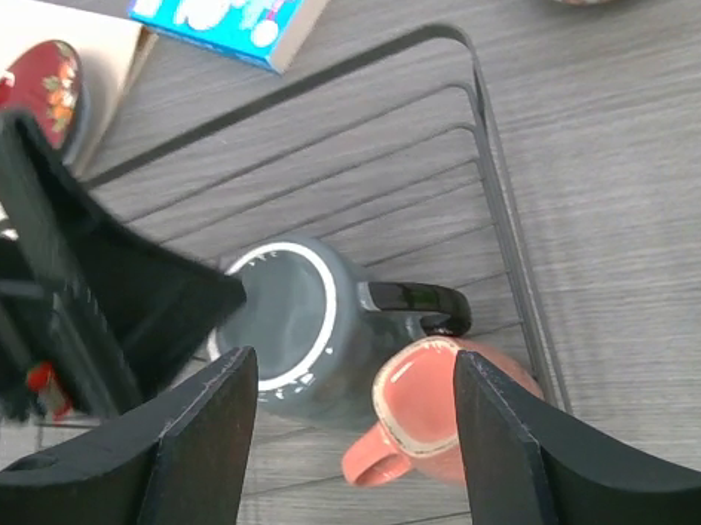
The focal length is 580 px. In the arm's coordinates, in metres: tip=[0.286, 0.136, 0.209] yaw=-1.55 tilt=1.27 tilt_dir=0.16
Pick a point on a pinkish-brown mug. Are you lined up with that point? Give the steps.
Pinkish-brown mug: pixel (428, 415)
Going straight down, the gripper lands at: (448, 414)
Offset right in the image ≈ -0.008 m
Offset up in the image ≈ 0.000 m
Image right, in the arm's axes = (cos(yaw), sin(yaw)) = (cos(-1.55), sin(-1.55)) = (0.021, -1.000)
Image up, in the arm's axes = (-sin(yaw), cos(yaw)) = (1.000, 0.021)
Move = offset right × image right + offset up × image up = -0.008 × (0.021, -1.000) + 0.000 × (1.000, 0.021) = (0.000, 0.008) m
New position = tip + move = (0.286, 0.136) + (0.000, 0.008) = (0.286, 0.144) m
Length of the move = √(0.000² + 0.008²) = 0.008 m
Lined up (within 0.02 m)? 0.008 < 0.02, so yes
